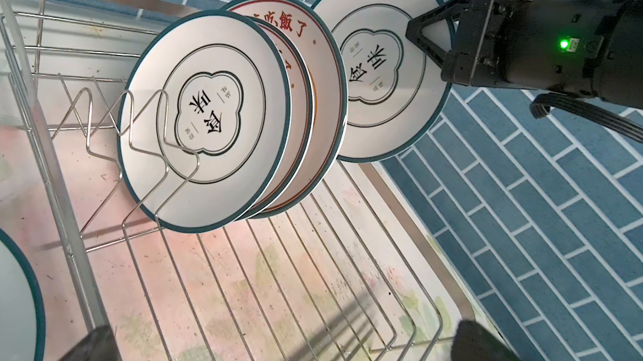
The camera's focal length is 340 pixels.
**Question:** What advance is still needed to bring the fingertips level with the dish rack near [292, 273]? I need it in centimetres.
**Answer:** That'd be 21.9 centimetres.

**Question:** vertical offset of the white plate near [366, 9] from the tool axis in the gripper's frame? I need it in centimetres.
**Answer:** Move 4.2 centimetres up.

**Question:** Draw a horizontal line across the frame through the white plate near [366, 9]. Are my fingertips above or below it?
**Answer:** In the frame, the fingertips are below the white plate near [366, 9].

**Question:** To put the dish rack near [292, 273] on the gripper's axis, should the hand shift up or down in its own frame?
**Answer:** Shift down.

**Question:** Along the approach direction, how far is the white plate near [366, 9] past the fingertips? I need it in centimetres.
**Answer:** 29.5 centimetres or so.

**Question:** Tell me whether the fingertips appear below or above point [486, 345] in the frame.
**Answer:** In the frame, the fingertips are above point [486, 345].

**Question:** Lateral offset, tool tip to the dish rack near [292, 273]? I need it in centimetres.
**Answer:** My estimate is 1.3 centimetres to the right.

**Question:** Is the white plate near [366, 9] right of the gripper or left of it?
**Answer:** Right!

